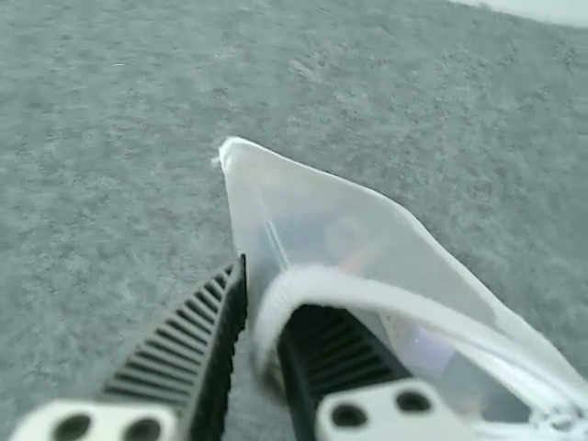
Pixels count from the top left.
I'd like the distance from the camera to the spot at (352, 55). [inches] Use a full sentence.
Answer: The camera sees the spot at (352, 55) at a depth of 14 in.
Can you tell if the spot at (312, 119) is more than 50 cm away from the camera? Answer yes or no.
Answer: No
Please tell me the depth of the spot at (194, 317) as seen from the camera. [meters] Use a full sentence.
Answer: The estimated depth of the spot at (194, 317) from the camera is 0.10 m.
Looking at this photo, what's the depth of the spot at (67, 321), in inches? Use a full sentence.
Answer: The spot at (67, 321) sits 10 in from the camera.
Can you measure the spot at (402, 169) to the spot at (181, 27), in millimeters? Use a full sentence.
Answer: The distance of the spot at (402, 169) from the spot at (181, 27) is about 213 mm.
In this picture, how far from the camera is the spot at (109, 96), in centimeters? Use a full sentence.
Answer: Along the camera's viewing axis, the spot at (109, 96) is 31 cm out.
